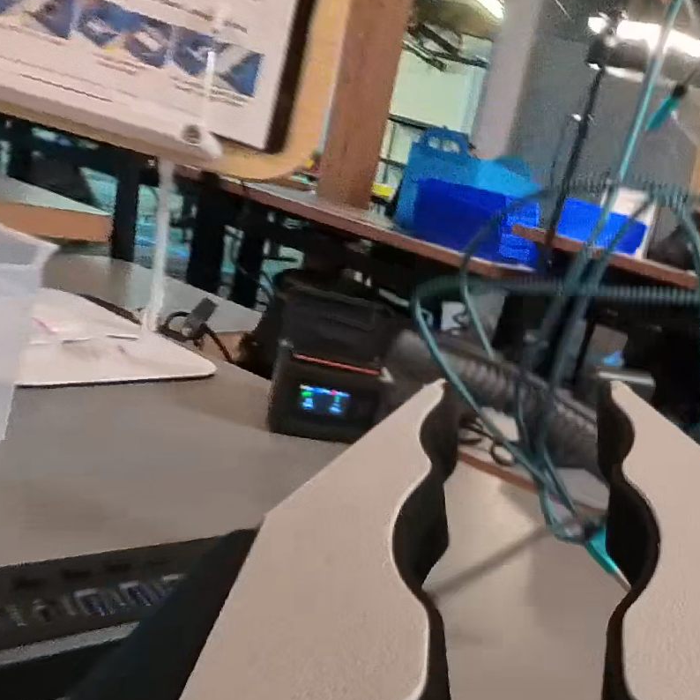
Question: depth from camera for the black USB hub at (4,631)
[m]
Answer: 0.229 meters

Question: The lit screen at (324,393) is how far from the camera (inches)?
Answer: 19.2 inches

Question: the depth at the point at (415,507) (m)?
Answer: 0.099 meters

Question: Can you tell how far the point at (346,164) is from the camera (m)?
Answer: 3.163 meters

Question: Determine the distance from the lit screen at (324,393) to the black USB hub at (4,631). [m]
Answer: 0.277 meters

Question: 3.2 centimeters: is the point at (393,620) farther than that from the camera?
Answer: yes

